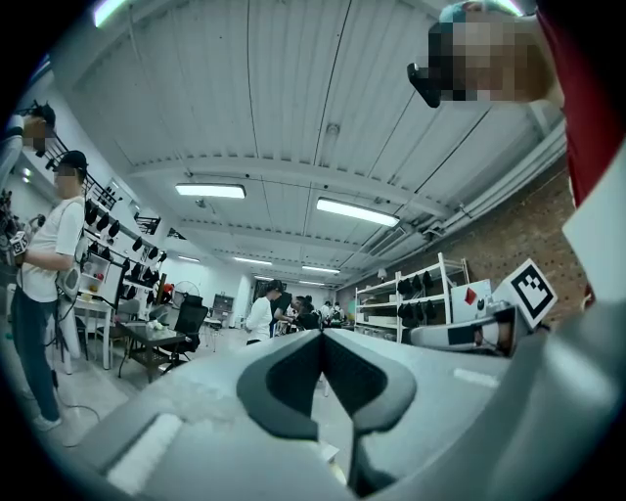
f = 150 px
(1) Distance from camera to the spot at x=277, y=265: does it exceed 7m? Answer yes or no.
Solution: no
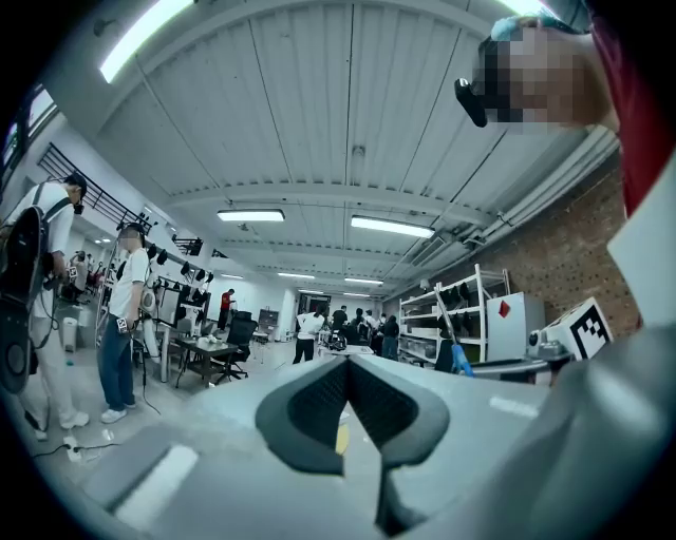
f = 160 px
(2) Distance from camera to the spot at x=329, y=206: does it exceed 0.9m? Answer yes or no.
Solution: yes
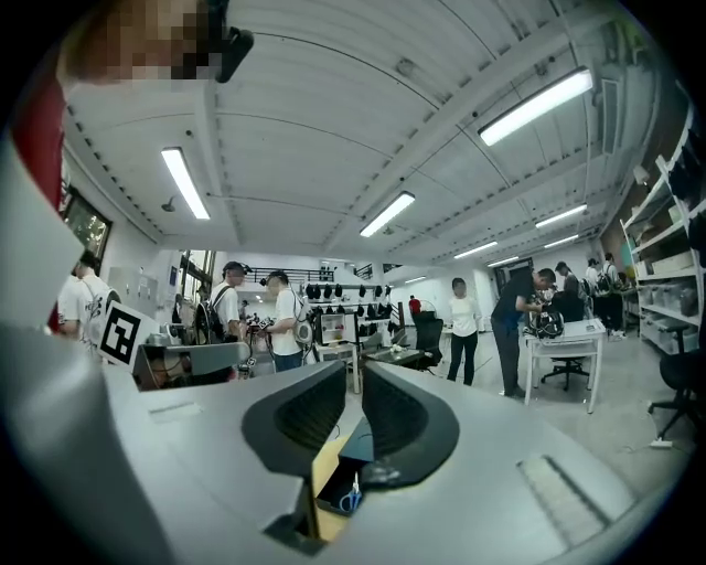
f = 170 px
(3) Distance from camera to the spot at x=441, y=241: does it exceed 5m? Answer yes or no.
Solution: no
